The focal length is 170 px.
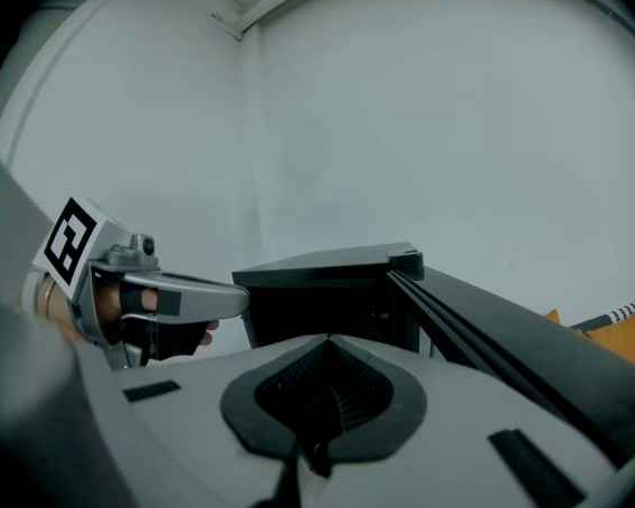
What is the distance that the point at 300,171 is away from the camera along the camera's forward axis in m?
0.628

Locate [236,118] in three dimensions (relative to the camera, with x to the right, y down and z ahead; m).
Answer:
(-0.456, -0.740, 0.736)

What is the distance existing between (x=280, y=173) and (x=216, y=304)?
2.203ft

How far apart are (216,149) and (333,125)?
56.8 cm

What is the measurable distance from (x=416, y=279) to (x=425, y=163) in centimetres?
48.0

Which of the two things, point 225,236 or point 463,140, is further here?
point 225,236

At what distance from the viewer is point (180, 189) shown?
553 millimetres

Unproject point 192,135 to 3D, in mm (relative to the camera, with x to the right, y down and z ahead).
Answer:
(-565, -522, 572)

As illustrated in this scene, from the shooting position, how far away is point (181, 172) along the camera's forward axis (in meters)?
0.552

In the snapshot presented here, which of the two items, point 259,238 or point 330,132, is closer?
point 330,132

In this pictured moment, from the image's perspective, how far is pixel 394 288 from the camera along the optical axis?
0.487ft

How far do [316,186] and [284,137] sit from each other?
288 mm

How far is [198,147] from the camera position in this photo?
60.2cm

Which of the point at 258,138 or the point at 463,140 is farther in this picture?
the point at 258,138

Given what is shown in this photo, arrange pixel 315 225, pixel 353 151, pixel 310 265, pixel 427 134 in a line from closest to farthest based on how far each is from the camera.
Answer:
1. pixel 310 265
2. pixel 427 134
3. pixel 353 151
4. pixel 315 225

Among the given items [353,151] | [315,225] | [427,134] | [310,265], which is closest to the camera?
[310,265]

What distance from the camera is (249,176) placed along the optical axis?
70.1cm

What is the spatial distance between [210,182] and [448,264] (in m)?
0.986

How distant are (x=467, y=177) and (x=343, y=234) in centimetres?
44.4

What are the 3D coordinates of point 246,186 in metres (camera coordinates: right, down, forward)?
(-0.325, -0.306, 0.713)

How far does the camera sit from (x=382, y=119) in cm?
45.0

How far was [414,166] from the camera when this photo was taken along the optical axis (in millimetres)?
437

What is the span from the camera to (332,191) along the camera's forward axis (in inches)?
22.86
